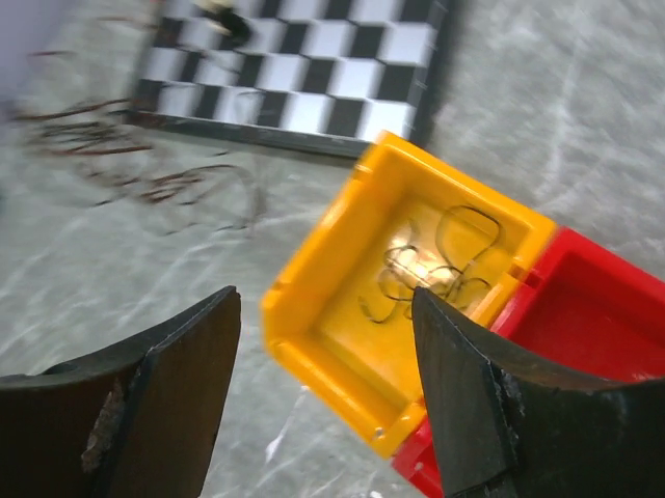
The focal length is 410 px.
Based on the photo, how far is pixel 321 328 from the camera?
33.2 cm

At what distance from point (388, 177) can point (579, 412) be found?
24.8 cm

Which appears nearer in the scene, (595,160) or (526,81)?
(595,160)

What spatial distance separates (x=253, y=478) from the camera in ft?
1.072

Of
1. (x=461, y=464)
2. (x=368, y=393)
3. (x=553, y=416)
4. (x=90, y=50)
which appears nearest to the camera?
(x=553, y=416)

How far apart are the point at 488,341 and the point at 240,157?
342 millimetres

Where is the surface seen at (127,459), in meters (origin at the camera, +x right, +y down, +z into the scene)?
(-0.038, 0.038, 0.071)

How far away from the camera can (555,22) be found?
1.059ft

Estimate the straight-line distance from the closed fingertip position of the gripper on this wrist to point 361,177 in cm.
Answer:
13.2

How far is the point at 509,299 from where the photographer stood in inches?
8.74

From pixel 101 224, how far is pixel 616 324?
473mm

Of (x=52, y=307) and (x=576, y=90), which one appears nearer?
(x=576, y=90)

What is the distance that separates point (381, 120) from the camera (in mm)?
330

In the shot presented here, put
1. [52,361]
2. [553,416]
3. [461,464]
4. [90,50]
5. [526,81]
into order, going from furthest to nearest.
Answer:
1. [90,50]
2. [52,361]
3. [526,81]
4. [461,464]
5. [553,416]

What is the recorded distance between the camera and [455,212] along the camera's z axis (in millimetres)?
297

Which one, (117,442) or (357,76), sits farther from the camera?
(357,76)

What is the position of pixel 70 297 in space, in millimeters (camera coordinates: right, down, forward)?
(-284, 53, 425)

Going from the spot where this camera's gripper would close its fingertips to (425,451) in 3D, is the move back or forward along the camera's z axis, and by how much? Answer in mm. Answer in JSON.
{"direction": "forward", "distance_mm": 93}

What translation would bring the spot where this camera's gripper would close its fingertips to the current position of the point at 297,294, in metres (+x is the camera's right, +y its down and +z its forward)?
(-0.024, 0.014, 0.132)

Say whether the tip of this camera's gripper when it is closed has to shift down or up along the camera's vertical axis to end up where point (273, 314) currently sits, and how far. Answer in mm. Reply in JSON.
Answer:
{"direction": "down", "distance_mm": 27}

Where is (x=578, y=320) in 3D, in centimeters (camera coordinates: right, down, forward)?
(16.2, 5.0, 27.6)

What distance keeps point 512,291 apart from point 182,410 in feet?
0.602

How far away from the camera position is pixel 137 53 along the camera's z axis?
1.522ft

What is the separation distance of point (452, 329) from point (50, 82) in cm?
60.4

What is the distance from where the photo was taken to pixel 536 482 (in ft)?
0.199

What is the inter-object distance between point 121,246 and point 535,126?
15.77 inches

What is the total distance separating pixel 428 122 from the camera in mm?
336
